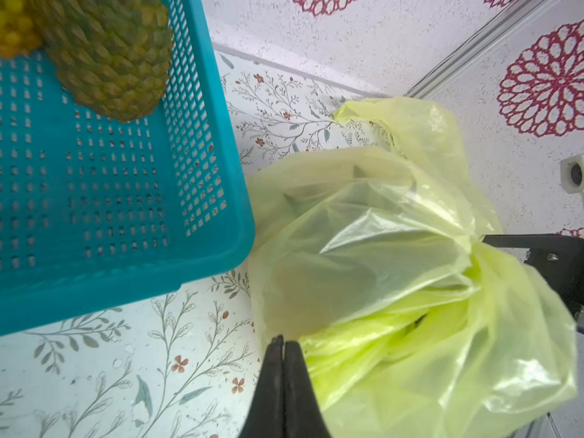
(1) does the camera sit more than 0.09m from the basket seen at <87, 190>
Solution: yes
(2) Please tell me the depth of the spot at pixel <292, 418> as seen from the camera.
Solution: Depth: 0.061m.
(3) Camera distance of the spot at pixel <50, 270>?
Solution: It's 0.200m away.
